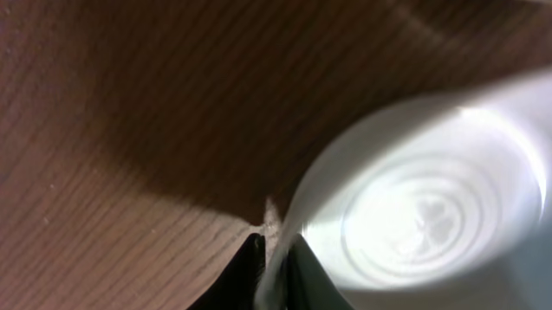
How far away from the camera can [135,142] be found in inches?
3.70

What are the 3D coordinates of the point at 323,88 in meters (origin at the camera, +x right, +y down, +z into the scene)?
(0.015, -0.021, 0.088)

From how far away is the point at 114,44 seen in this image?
0.08 meters

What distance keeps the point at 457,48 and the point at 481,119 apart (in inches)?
0.92

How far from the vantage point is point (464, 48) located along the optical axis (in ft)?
0.28

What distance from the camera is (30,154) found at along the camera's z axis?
95 millimetres

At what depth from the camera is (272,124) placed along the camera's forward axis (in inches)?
3.63

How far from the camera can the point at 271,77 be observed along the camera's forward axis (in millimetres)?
87

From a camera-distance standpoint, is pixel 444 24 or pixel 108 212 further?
pixel 108 212

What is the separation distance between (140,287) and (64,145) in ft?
0.21

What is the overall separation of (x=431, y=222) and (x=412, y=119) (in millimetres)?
40

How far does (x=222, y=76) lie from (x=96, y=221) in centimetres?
7.3

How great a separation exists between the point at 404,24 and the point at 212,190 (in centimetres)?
8.1

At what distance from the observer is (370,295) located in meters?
0.11

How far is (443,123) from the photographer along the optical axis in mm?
88

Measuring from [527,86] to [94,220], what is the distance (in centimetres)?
15.4

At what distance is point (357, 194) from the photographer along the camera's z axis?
0.10 m

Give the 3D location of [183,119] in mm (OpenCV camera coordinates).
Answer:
(-30, -11, 91)

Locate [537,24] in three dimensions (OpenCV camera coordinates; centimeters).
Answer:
(7.7, -3.8, 8.3)
